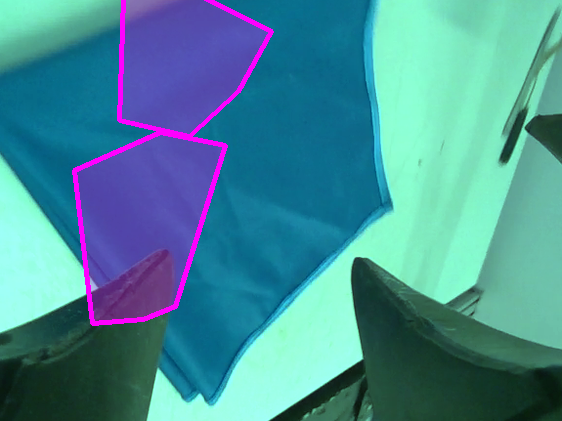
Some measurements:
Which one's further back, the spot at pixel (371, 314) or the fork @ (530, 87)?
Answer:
fork @ (530, 87)
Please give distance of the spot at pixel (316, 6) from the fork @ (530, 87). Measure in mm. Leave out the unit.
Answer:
495
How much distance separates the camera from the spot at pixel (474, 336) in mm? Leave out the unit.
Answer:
79
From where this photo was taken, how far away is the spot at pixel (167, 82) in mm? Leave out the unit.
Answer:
209
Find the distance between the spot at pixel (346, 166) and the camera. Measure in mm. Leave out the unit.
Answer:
351
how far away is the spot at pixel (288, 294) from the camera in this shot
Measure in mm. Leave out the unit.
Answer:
349
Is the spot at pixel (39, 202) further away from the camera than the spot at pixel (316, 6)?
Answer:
No
